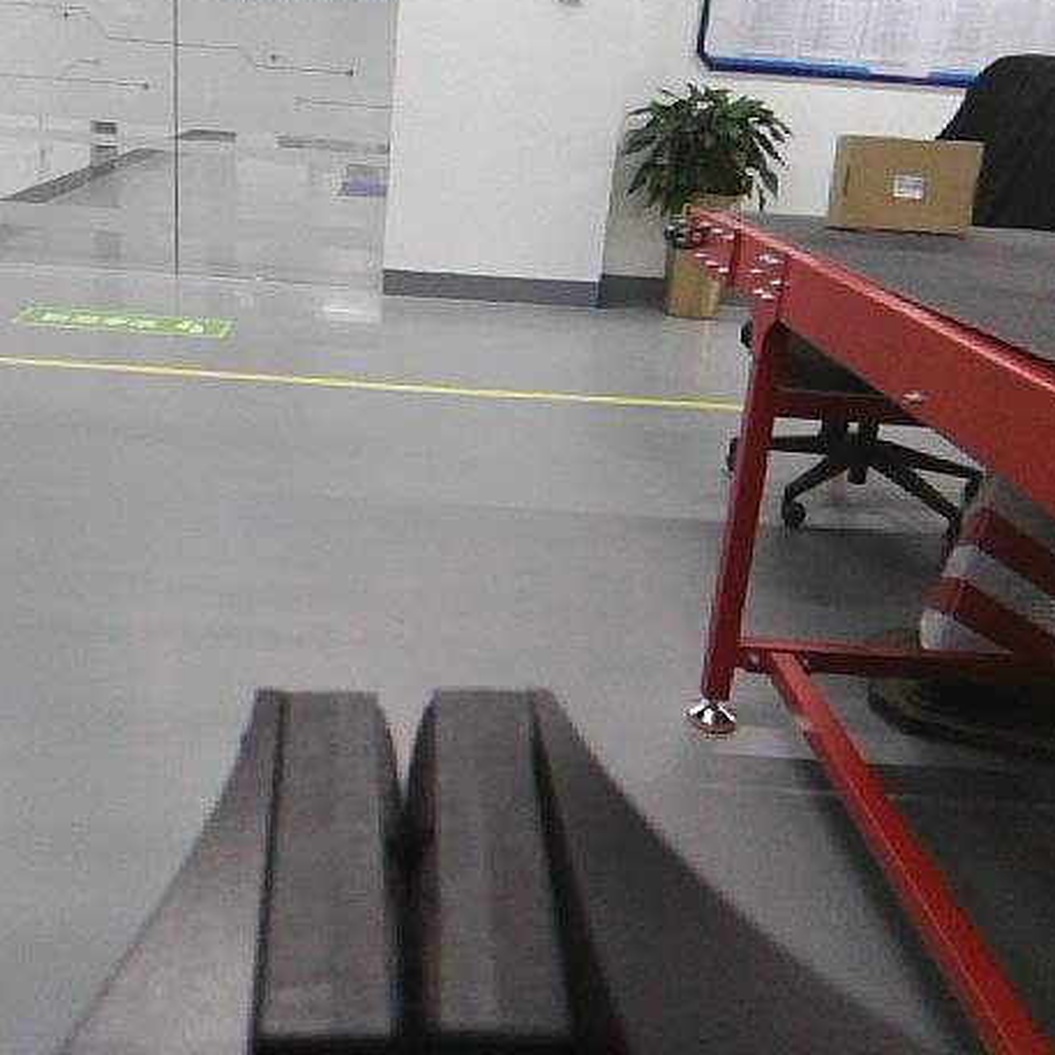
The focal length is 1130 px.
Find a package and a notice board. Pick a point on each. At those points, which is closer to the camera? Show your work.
Package: at (889, 183), depth ≈ 188.4 cm
Notice board: at (873, 15), depth ≈ 481.9 cm
Compare the depths: 188.4 < 481.9
Closer to the camera: package
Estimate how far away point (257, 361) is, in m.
3.760
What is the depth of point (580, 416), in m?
3.384
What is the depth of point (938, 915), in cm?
125.1
